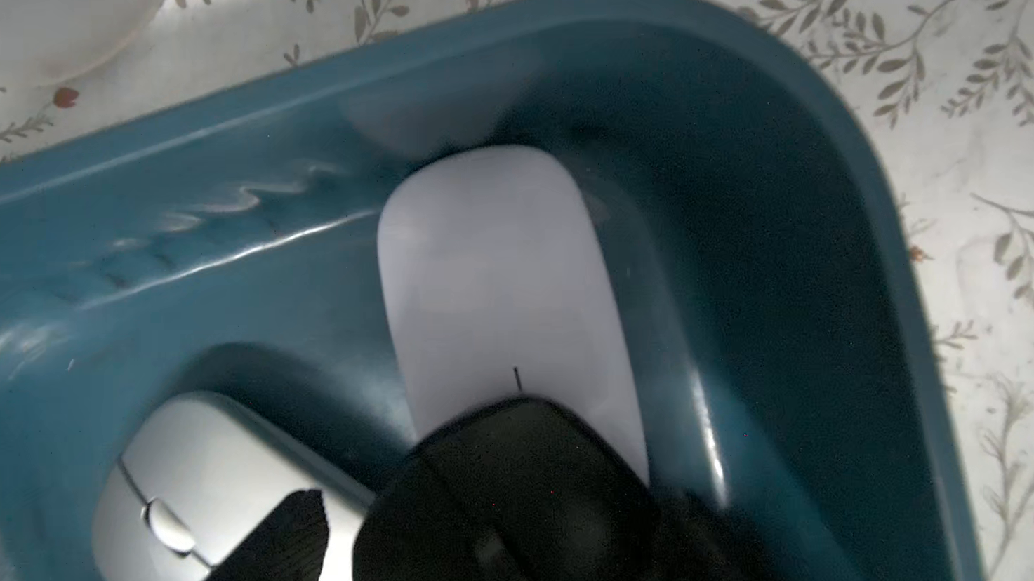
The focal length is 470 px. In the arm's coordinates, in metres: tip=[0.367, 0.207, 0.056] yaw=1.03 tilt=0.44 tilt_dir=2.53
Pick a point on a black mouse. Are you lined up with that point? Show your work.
Black mouse: pixel (505, 574)
Where the gripper would land: (501, 518)
Offset right in the image ≈ 0.001 m
Offset up in the image ≈ -0.009 m
Image right, in the arm's axes = (cos(yaw), sin(yaw)) = (cos(1.03), sin(1.03)) = (0.515, 0.857)
Image up, in the arm's axes = (-sin(yaw), cos(yaw)) = (-0.857, 0.515)
Move = offset right * image right + offset up * image up = 0.001 * (0.515, 0.857) + (-0.009) * (-0.857, 0.515) = (0.008, -0.004) m
Goal = tip + move = (0.367, 0.207) + (0.008, -0.004) = (0.375, 0.203) m
Length of the move = sqrt(0.008^2 + (-0.004)^2) = 0.009 m
Lined up (within 0.02 m)? 0.009 < 0.02, so yes
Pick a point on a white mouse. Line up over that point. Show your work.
White mouse: pixel (206, 471)
Where the gripper would land: (501, 518)
Offset right in the image ≈ -0.073 m
Offset up in the image ≈ -0.002 m
Image right, in the arm's axes = (cos(yaw), sin(yaw)) = (cos(1.03), sin(1.03)) = (0.515, 0.857)
Image up, in the arm's axes = (-sin(yaw), cos(yaw)) = (-0.857, 0.515)
Move = offset right * image right + offset up * image up = -0.073 * (0.515, 0.857) + (-0.002) * (-0.857, 0.515) = (-0.036, -0.064) m
Goal = tip + move = (0.367, 0.207) + (-0.036, -0.064) = (0.331, 0.143) m
Length of the move = sqrt((-0.036)^2 + (-0.064)^2) = 0.073 m
Lined up before moving (within 0.02 m)? 0.073 >= 0.02, so no
